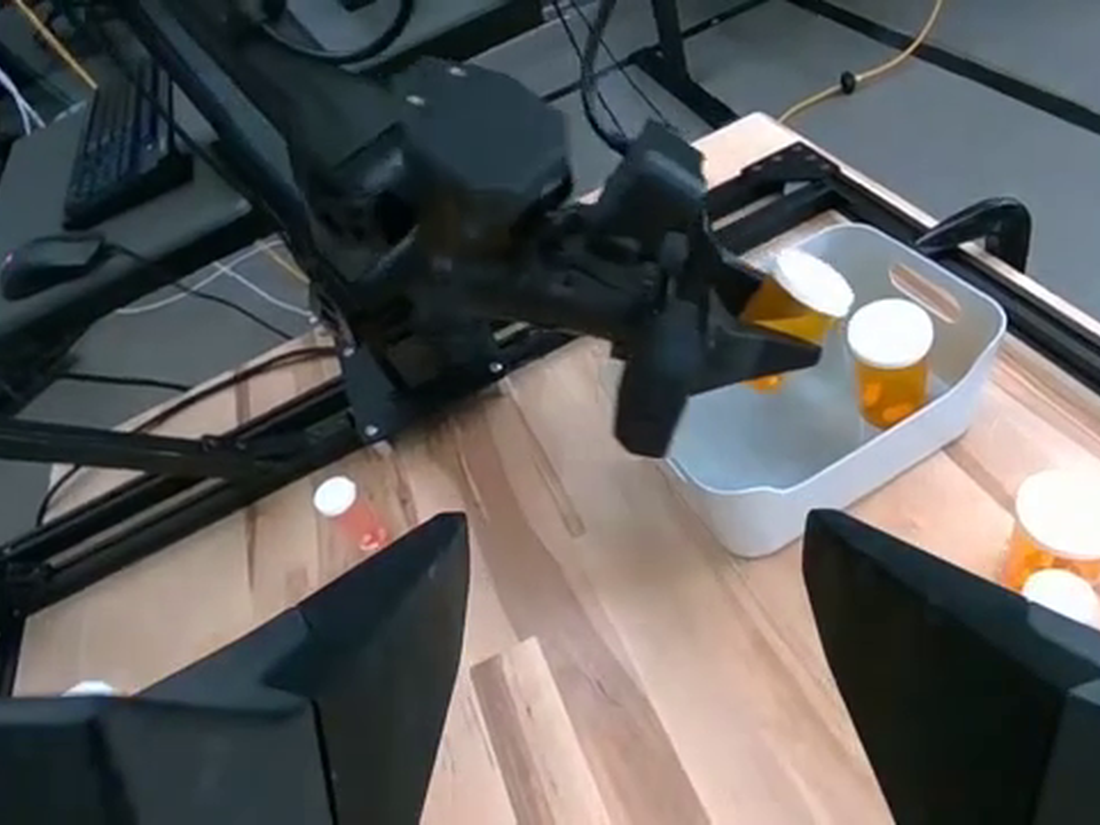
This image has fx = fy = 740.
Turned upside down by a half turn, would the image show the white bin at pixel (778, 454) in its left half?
Yes.

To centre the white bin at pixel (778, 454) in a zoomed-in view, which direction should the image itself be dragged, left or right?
Left.

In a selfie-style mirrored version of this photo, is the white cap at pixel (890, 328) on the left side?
Yes.

